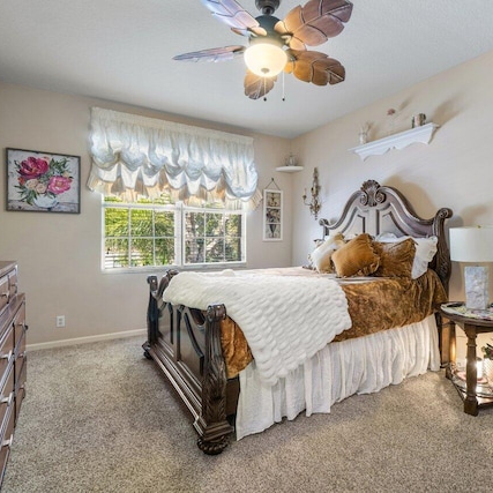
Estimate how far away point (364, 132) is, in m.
3.84
